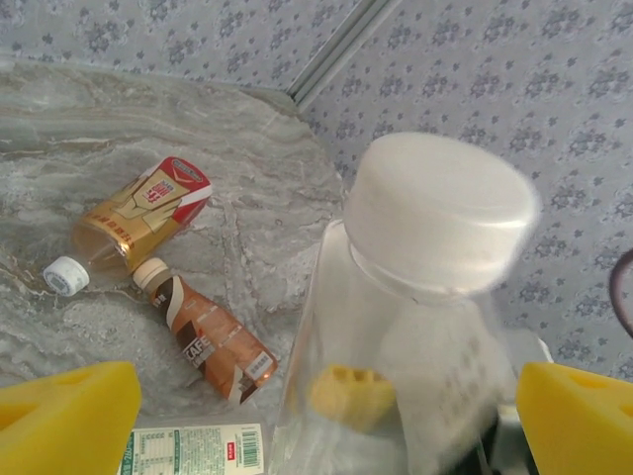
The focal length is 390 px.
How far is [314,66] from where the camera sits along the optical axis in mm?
796

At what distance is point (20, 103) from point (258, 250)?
307mm

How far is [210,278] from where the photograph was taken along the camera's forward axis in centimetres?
45.1

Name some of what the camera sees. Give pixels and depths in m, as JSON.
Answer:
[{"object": "amber bottle", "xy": [137, 213], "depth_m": 0.357}, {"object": "brown bottle", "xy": [213, 336], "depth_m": 0.365}, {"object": "barcode-label bottle", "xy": [194, 451], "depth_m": 0.286}]

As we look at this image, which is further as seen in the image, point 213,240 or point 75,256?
point 213,240

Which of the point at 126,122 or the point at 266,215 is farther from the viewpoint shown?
the point at 266,215

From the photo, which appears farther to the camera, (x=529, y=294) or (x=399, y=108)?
(x=399, y=108)

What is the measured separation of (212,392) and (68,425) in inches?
13.47

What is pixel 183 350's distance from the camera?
37.7 centimetres

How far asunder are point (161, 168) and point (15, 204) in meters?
0.133

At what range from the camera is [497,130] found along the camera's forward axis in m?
0.655

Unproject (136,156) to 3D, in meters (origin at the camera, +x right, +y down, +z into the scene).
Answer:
(-0.225, -0.099, 0.470)

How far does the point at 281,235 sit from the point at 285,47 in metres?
0.371

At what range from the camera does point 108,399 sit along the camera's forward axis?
3.22 inches

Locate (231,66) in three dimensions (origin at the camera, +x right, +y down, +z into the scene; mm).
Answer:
(-156, -298, 672)

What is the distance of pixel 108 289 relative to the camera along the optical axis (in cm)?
36.9

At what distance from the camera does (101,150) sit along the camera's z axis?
44.0cm

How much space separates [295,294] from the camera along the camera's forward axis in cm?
52.6
